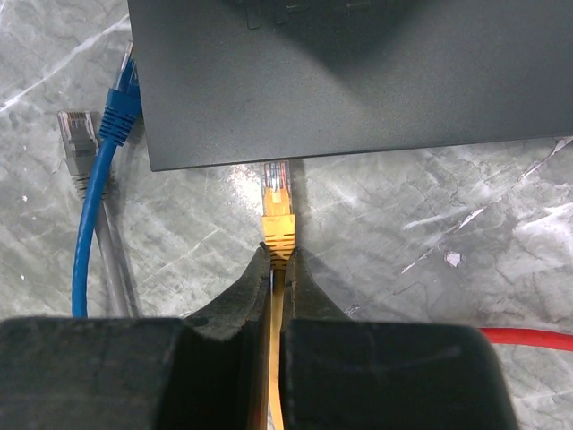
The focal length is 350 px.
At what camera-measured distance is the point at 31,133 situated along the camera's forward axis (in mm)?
174

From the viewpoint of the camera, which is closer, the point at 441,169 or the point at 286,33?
the point at 286,33

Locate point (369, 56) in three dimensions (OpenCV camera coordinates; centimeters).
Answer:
(2.4, -4.9, 11.0)

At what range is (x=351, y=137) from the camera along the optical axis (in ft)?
0.378

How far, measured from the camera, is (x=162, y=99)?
0.127 m

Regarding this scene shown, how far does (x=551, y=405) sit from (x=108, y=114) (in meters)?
0.217

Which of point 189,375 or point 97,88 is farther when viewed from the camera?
point 97,88

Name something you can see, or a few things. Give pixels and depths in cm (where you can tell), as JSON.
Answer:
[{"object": "flat matte-black rectangular box", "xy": [358, 72], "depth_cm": 11.1}, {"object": "grey marbled tabletop", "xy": [403, 242], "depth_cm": 14.2}, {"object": "thin yellow cable", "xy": [272, 408]}, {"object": "grey plug", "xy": [79, 134], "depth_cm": 15.6}, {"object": "yellow boot", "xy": [277, 202], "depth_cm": 13.7}, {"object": "blue plug", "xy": [116, 107], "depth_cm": 14.7}]

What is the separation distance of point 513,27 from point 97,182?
16.3 cm

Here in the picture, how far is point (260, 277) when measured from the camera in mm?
108

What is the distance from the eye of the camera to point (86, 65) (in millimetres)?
161

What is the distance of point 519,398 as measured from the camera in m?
0.142

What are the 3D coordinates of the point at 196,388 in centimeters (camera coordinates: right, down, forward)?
(-1.2, 2.1, 4.2)

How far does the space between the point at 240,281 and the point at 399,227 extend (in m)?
0.071

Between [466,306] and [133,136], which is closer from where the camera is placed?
[466,306]

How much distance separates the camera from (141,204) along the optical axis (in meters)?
0.166

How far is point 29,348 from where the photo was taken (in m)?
0.033

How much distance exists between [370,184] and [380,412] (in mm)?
118
